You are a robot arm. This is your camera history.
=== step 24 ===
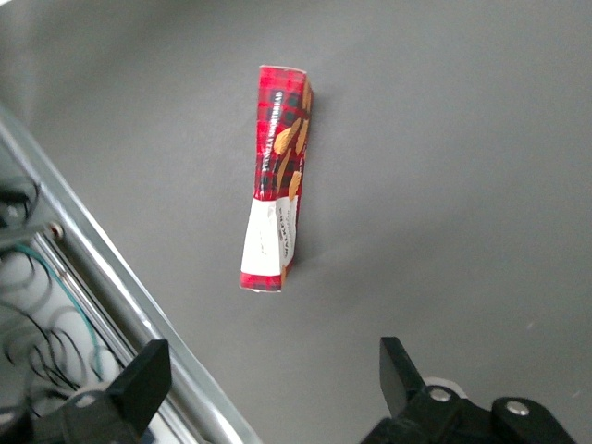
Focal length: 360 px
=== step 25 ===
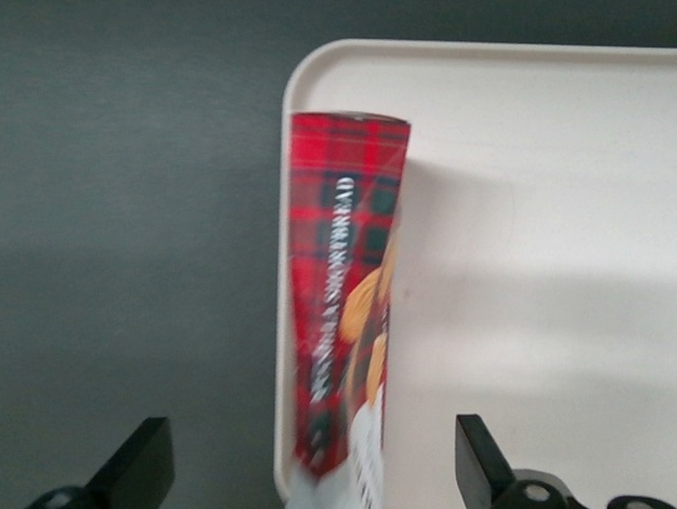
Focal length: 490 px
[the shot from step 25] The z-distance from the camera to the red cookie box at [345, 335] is 0.162 m.
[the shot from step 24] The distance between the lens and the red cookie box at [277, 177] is 0.348 m.
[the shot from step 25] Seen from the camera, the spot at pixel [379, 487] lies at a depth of 0.199 m.
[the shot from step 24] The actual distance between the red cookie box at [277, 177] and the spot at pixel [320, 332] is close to 0.224 m.
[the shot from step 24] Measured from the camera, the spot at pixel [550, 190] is 0.417 m away.
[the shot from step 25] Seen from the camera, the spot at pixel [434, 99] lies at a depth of 0.254 m.
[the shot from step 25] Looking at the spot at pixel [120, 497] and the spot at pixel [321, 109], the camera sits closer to the spot at pixel [120, 497].
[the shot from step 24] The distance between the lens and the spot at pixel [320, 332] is 0.465 m.
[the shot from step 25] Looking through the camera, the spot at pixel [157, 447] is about 0.137 m away.
